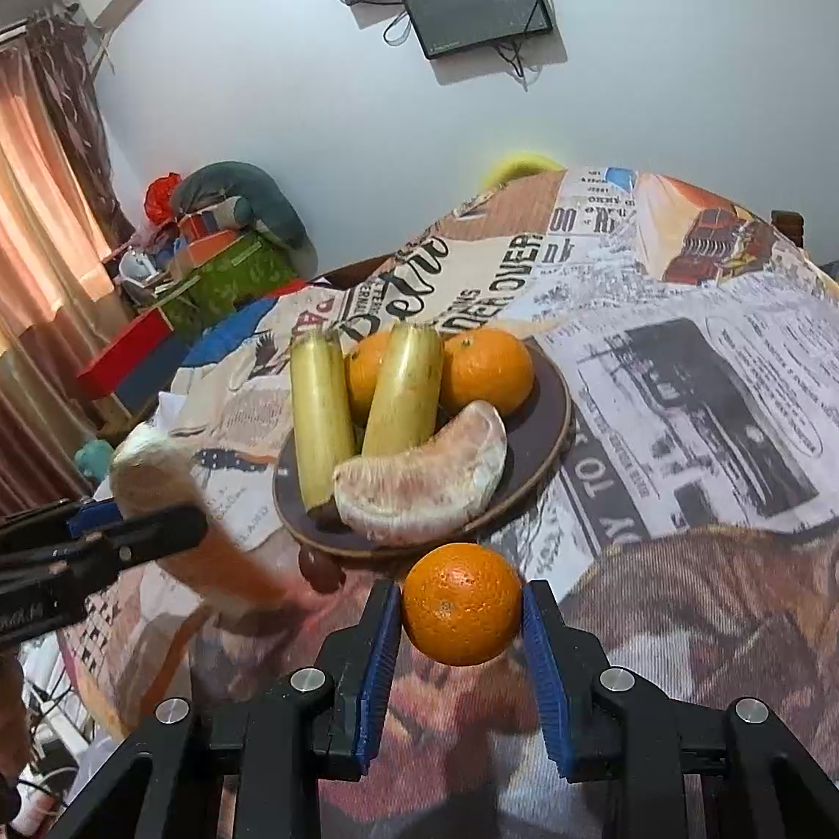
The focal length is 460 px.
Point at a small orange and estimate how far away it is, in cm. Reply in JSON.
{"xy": [462, 604], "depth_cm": 10.8}
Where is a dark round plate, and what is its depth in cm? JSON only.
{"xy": [544, 440], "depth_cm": 24.2}
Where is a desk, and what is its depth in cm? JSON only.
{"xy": [727, 409], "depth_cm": 23.5}
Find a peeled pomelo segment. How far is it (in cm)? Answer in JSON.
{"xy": [426, 476], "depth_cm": 21.2}
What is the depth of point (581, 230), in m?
0.506
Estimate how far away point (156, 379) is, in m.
0.993
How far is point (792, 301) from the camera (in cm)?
29.2
